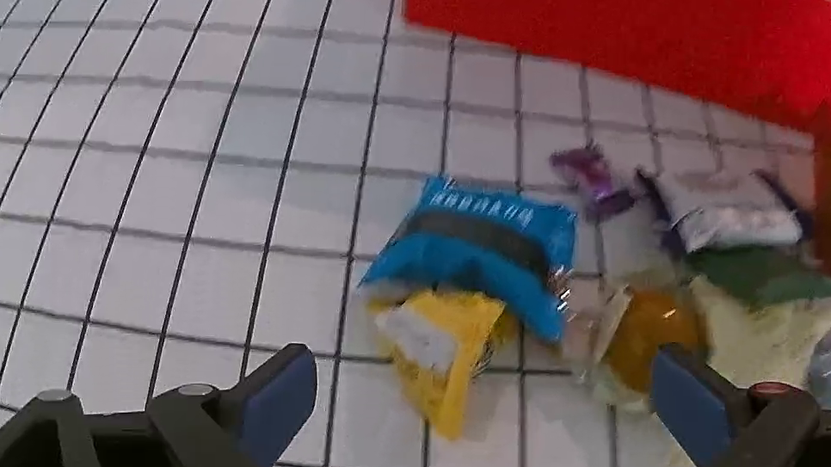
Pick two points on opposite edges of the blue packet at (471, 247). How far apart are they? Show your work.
Physical size ≈ 6.9 cm
Edge pixels: (400, 226), (565, 276)
Size in the image = √((565 - 400)² + (276 - 226)²) = 172 px
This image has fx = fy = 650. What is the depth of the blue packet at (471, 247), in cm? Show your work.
Distance from the camera = focal length × physical size / size in the image = 650 × 6.9 / 172 = 26.1 cm
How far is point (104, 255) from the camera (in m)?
0.255
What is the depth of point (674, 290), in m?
0.264
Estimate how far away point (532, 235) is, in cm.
25.1
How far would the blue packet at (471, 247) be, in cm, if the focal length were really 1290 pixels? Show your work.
Distance from the camera = focal length × physical size / size in the image = 1290 × 6.9 / 172 = 51.8 cm
